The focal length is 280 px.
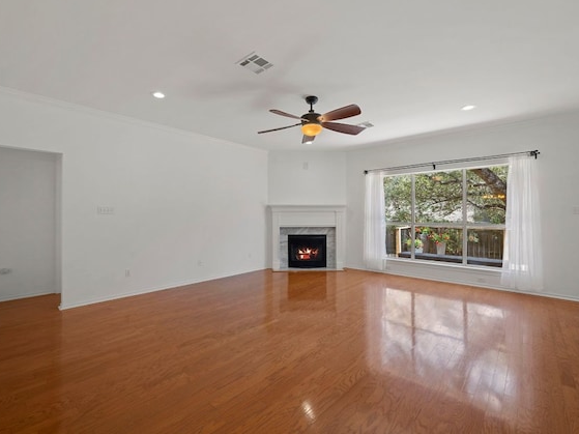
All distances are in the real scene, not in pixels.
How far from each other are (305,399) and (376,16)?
113 inches

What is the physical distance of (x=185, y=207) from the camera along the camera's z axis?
5.09m

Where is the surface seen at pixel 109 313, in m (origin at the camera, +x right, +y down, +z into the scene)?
(-2.39, 1.27, 3.60)

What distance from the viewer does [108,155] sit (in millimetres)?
4144

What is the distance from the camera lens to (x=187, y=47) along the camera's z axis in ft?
8.03

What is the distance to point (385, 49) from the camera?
2533mm

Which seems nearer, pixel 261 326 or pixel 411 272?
pixel 261 326

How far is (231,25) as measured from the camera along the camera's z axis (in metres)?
2.17

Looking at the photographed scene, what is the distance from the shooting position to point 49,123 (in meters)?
3.60

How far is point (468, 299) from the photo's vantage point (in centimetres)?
429

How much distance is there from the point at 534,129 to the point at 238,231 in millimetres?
5545

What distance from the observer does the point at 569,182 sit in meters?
4.31

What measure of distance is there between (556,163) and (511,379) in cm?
386

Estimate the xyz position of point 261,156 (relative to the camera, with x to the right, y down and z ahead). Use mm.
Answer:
(-675, -1415, 6492)

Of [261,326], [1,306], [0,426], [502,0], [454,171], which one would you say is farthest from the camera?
[454,171]

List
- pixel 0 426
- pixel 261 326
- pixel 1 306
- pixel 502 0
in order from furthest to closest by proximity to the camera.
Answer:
pixel 1 306 > pixel 261 326 > pixel 502 0 > pixel 0 426

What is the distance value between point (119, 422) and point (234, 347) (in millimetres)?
1135

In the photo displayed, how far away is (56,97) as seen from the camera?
139 inches

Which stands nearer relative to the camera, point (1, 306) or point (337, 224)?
point (1, 306)

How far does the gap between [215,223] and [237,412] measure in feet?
13.4

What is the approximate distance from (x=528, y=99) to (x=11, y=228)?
7.61m

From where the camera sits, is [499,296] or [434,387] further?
[499,296]

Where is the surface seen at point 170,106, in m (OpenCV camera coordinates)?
(-1.68, -1.55, 3.82)
